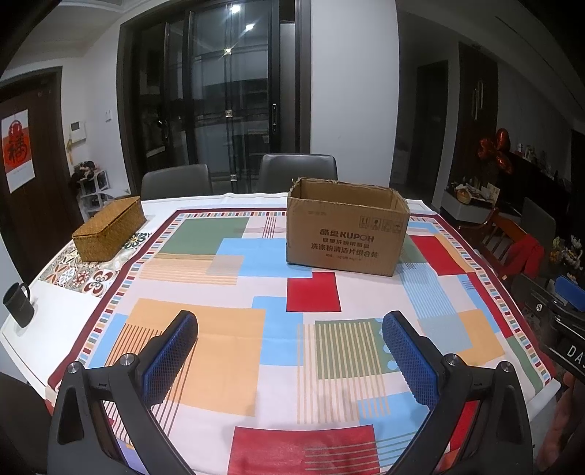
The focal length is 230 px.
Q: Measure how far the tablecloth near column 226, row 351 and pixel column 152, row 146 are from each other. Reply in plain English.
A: About 2.20 m.
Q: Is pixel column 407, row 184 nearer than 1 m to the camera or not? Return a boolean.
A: False
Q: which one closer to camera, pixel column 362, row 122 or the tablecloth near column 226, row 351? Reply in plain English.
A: That would be the tablecloth near column 226, row 351.
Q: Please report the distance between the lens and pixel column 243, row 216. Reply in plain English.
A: Around 0.69 m.
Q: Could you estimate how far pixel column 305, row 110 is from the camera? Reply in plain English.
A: 1.26 m or so.
